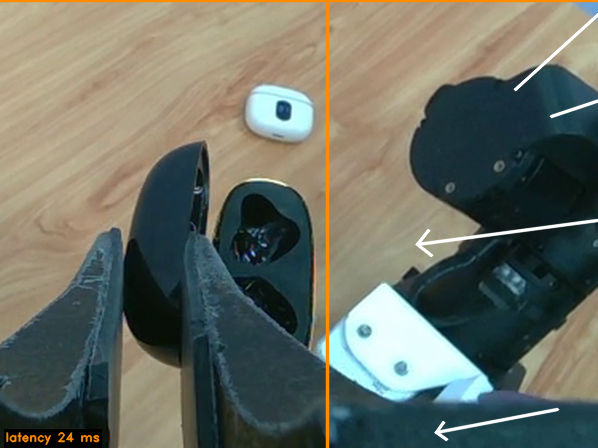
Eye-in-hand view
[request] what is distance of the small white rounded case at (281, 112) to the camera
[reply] 54.0cm
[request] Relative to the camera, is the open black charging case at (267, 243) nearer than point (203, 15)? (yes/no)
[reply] yes
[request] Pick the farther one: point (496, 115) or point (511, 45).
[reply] point (511, 45)
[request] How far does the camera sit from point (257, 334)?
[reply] 9.5cm
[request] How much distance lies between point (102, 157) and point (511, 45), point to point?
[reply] 42.2cm
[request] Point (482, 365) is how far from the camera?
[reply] 35.6cm
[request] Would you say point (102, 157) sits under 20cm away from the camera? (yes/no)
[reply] no
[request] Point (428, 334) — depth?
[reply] 30.1cm
